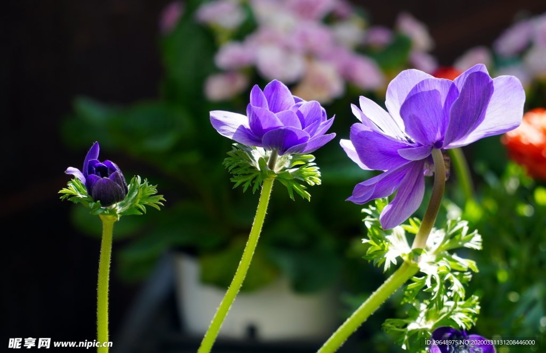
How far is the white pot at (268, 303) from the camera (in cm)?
227.9
